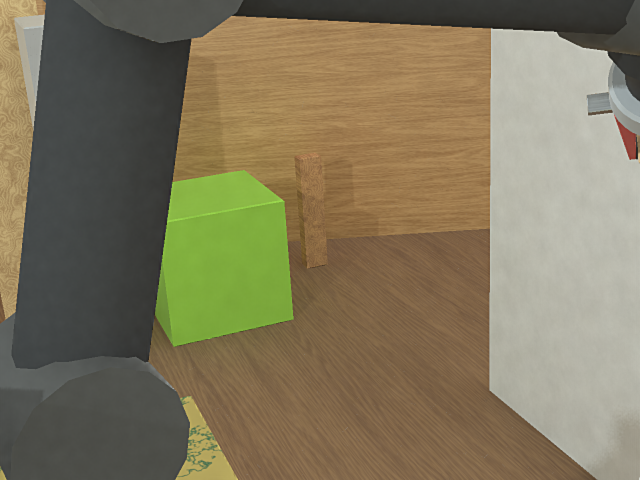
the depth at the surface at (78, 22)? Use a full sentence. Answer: As far as I can tell, the surface at (78, 22) is 47 centimeters from the camera.
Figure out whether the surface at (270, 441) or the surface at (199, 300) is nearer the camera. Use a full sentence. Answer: Of the surface at (199, 300) and the surface at (270, 441), nearest the camera position is the surface at (270, 441).
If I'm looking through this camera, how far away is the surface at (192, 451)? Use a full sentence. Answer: Measured from the camera, the surface at (192, 451) is 77 centimeters away.
